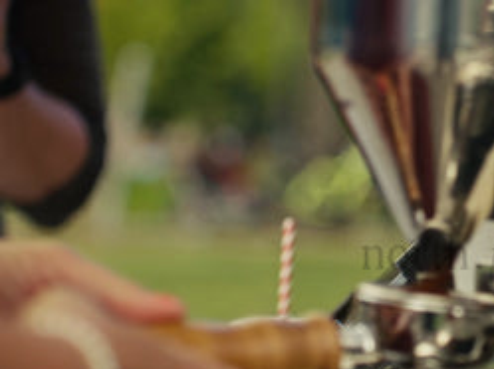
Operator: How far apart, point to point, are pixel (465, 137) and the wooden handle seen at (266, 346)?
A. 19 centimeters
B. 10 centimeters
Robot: A.
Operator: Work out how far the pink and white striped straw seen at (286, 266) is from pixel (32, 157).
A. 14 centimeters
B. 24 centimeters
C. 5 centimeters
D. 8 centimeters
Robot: B.
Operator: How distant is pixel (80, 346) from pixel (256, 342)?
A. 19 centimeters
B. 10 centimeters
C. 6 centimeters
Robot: B.
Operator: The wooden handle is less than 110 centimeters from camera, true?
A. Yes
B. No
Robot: A.
